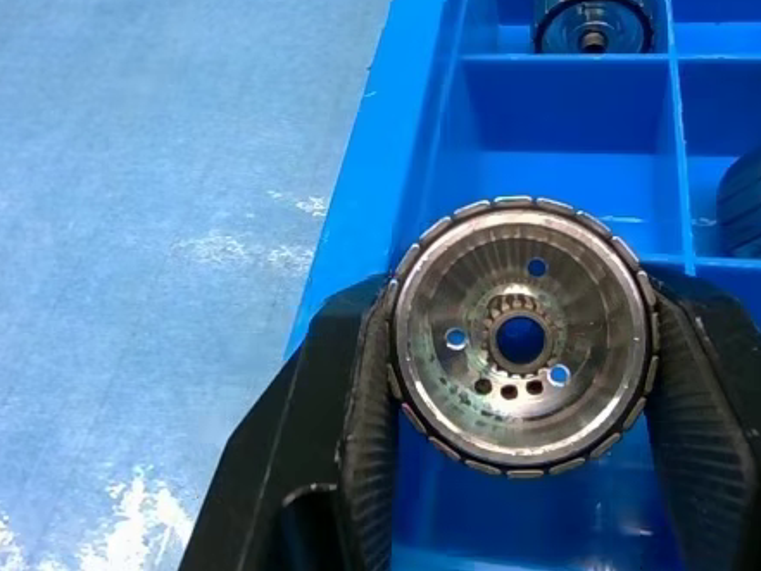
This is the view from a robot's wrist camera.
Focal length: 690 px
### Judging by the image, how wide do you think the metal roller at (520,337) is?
roughly 1.4 inches

